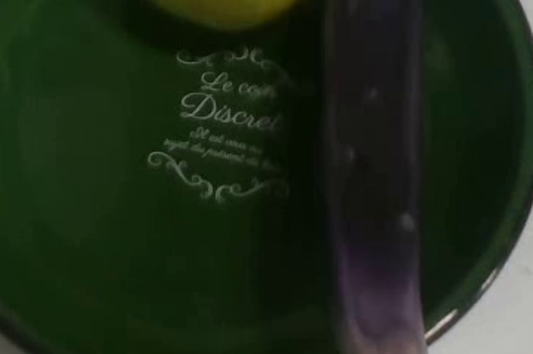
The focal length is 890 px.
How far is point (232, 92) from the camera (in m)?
0.340
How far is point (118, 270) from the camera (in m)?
0.313
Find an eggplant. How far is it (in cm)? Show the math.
Pixel: (372, 123)
Endpoints: (326, 204), (418, 201)
Span in pixels = √((418 − 326)² + (204 − 201)²) = 92 px
True span ≈ 2.7 cm
Depth = focal length × true span ÷ span in pixels = 890 × 2.7 ÷ 92 = 26.1 cm
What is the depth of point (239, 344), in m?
0.297
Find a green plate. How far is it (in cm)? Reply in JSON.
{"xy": [107, 158], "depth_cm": 32.8}
